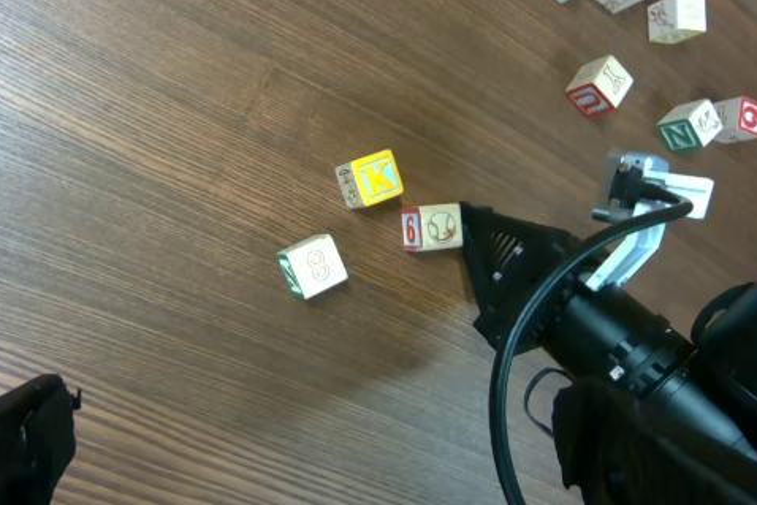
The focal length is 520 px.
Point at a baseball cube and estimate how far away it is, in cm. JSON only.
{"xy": [599, 86], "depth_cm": 38.1}
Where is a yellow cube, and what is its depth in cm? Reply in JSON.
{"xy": [371, 182], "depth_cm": 32.1}
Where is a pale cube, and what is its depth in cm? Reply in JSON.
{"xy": [677, 15], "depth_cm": 41.2}
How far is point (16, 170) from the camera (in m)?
0.288
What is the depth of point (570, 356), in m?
0.277
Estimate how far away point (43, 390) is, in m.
0.088
